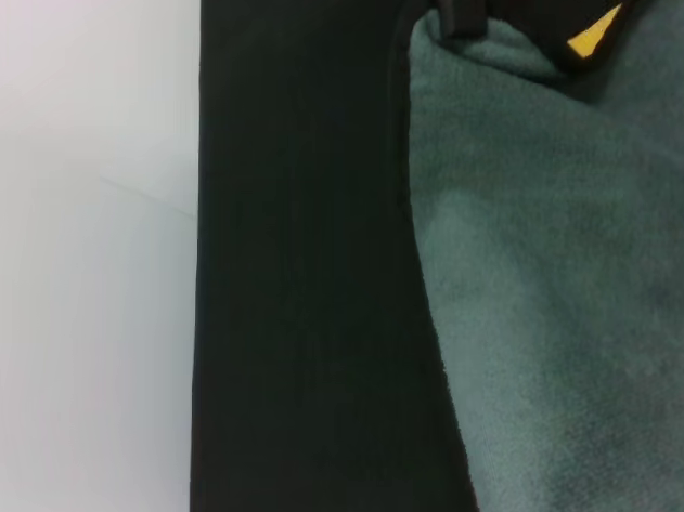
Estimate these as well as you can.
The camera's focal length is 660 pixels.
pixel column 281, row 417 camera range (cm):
37.6
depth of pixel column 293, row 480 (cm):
35.6
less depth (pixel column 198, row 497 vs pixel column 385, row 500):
pixel column 385, row 500
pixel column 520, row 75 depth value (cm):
37.2
